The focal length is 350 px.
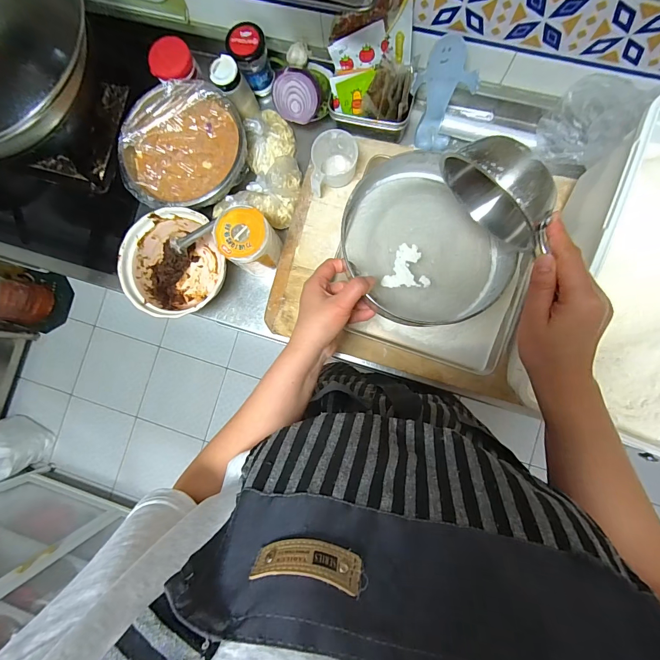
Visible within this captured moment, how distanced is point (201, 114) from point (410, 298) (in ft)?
1.510

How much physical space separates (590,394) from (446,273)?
0.825 feet

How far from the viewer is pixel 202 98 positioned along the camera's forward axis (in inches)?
22.90

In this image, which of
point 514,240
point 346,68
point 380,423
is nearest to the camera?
point 380,423

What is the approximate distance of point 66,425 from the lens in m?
1.482

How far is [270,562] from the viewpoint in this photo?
17.8cm

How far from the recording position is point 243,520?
20.9cm

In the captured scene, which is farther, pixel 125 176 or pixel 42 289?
pixel 42 289

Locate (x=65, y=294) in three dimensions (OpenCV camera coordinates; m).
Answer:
(-1.146, -0.154, 1.514)

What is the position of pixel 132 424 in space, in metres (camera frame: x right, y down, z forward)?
(-0.823, 0.394, 1.457)

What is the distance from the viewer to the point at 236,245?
51.8 centimetres

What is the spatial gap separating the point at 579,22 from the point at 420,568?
2.114ft

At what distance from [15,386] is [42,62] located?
55.20 inches

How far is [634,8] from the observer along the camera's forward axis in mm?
418

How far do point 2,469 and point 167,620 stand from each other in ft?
5.307

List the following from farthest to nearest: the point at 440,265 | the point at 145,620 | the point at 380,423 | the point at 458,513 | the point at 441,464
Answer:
the point at 440,265
the point at 380,423
the point at 441,464
the point at 458,513
the point at 145,620

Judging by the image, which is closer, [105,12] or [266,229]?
[266,229]

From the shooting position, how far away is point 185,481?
35.0cm

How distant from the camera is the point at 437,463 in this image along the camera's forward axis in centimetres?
27.0

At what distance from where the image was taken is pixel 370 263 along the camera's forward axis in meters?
0.543

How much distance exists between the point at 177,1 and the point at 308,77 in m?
0.288

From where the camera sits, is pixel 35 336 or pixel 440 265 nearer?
pixel 440 265

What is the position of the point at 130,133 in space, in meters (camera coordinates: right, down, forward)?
(-0.338, -0.332, 0.591)
